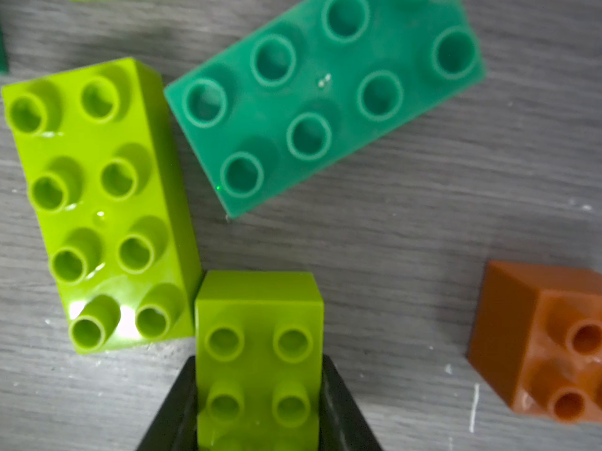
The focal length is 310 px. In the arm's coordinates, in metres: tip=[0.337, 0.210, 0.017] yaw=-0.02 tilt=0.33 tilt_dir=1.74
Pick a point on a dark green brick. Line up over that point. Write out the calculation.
Dark green brick: pixel (324, 73)
Spot straight below the gripper: (263, 370)
Offset right in the picture ≈ 0.013 m
Offset up in the picture ≈ 0.078 m
Picture right, in the arm's axes = (cos(yaw), sin(yaw)) = (cos(-0.02), sin(-0.02)) = (1.000, -0.020)
Picture up, in the arm's axes = (-sin(yaw), cos(yaw)) = (0.020, 1.000)
Move = offset right * picture right + offset up * picture up = 0.013 * (1.000, -0.020) + 0.078 * (0.020, 1.000) = (0.015, 0.078) m
Target = tip + move = (0.337, 0.210) + (0.015, 0.078) = (0.352, 0.288) m
Length of the move = sqrt(0.015^2 + 0.078^2) = 0.079 m
Lined up to begin with (within 0.02 m)? 0.079 >= 0.02, so no
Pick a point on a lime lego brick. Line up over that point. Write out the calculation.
Lime lego brick: pixel (258, 317)
Spot straight below the gripper: (263, 370)
Offset right in the picture ≈ 0.000 m
Offset up in the picture ≈ 0.025 m
Picture right, in the arm's axes = (cos(yaw), sin(yaw)) = (cos(-0.02), sin(-0.02)) = (1.000, -0.020)
Picture up, in the arm's axes = (-sin(yaw), cos(yaw)) = (0.020, 1.000)
Move = offset right * picture right + offset up * picture up = 0.000 * (1.000, -0.020) + 0.025 * (0.020, 1.000) = (0.001, 0.025) m
Target = tip + move = (0.337, 0.210) + (0.001, 0.025) = (0.338, 0.235) m
Length of the move = sqrt(0.001^2 + 0.025^2) = 0.025 m
Lined up to begin with (within 0.02 m)? 0.025 >= 0.02, so no
